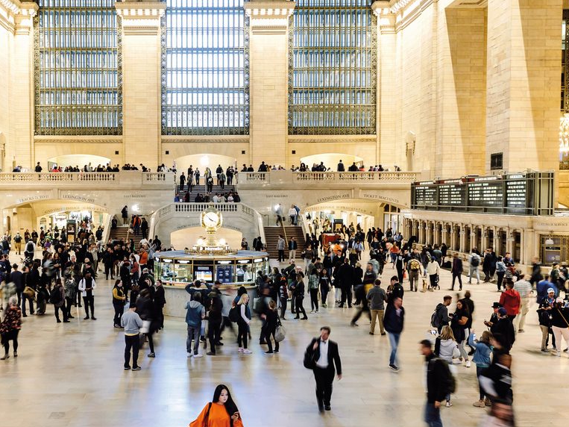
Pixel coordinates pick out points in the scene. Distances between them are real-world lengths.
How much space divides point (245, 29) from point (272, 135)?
703cm

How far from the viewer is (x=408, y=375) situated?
10414 millimetres

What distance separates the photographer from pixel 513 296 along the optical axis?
12.3 metres

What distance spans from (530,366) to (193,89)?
34.8 meters

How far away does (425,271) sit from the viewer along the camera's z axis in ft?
67.9

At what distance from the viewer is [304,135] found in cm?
4353

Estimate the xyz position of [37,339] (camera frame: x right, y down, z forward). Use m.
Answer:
(-4.81, 2.45, 12.52)

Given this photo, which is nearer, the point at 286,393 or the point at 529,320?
the point at 286,393

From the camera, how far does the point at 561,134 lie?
35.9m

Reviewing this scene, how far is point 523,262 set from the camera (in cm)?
2169

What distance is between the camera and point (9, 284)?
1357 centimetres

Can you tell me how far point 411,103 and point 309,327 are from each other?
28.1m

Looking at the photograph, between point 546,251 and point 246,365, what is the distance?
1310cm

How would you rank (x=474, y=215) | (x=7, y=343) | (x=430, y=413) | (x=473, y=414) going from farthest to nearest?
(x=474, y=215)
(x=7, y=343)
(x=473, y=414)
(x=430, y=413)

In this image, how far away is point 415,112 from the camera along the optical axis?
3904 centimetres

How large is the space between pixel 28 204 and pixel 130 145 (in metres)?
8.60

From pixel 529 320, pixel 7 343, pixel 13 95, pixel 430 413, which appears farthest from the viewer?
pixel 13 95

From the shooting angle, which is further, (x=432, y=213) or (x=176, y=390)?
(x=432, y=213)

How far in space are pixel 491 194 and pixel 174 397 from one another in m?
17.9

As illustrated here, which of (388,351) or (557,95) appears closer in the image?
(388,351)

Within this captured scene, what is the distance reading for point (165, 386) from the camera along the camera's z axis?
946 cm

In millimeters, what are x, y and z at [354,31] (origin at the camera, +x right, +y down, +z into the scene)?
(4359, -11588, 43795)

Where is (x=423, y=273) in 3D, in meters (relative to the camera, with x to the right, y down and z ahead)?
(4.19, 1.85, 21.14)
